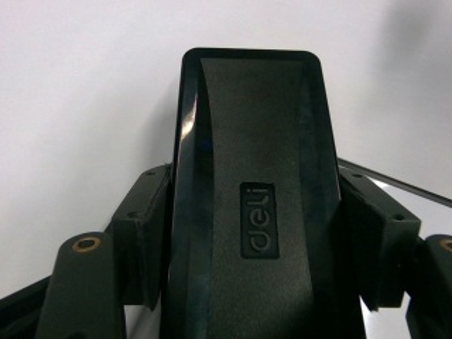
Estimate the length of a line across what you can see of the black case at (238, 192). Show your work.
True size ≈ 4.3 cm
Edge pixels: (174, 192), (339, 192)
Apparent size = 339 - 174 = 165 px
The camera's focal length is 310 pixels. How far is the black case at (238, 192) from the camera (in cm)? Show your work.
Distance = focal length * true size / apparent size = 310 * 4.3 / 165 = 8.1 cm
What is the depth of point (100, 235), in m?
0.068
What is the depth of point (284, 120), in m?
0.088
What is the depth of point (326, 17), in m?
0.173
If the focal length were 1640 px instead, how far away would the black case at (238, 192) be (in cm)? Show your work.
Distance = focal length * true size / apparent size = 1640 * 4.3 / 165 = 42.7 cm
